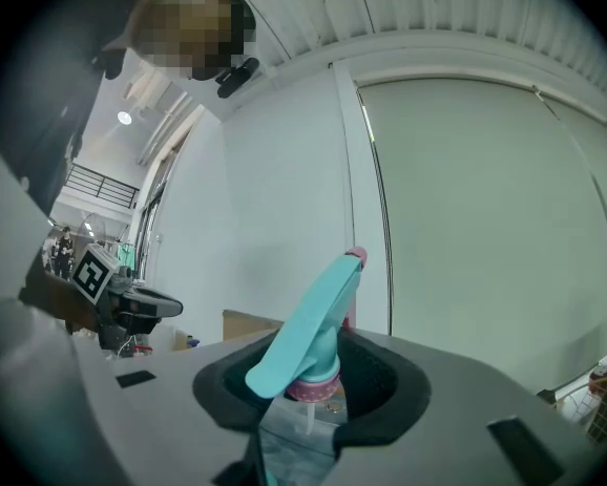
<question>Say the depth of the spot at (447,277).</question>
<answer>41.9 cm</answer>
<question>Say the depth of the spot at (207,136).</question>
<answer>147.5 cm</answer>
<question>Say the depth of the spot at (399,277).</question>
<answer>48.9 cm</answer>
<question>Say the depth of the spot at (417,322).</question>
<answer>42.5 cm</answer>
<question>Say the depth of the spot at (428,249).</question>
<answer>47.0 cm</answer>
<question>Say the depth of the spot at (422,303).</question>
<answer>43.5 cm</answer>
